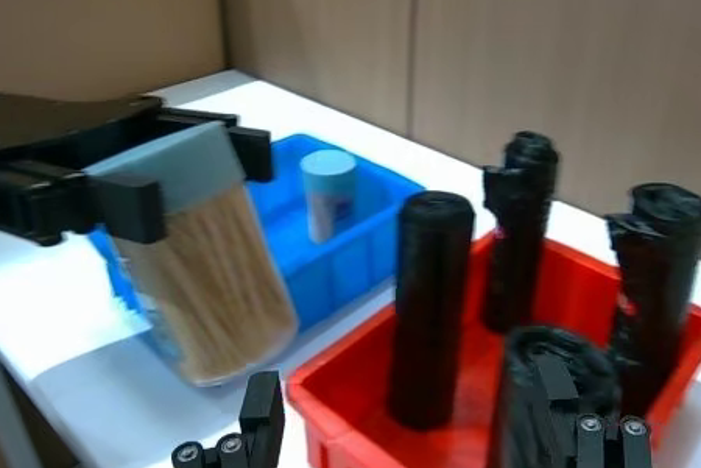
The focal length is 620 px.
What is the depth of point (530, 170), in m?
0.418
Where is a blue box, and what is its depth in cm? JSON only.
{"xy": [324, 275], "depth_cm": 47.6}
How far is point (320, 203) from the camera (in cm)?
55.4
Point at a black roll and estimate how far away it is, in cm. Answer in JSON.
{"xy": [435, 219], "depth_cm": 33.3}
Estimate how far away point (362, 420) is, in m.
0.406
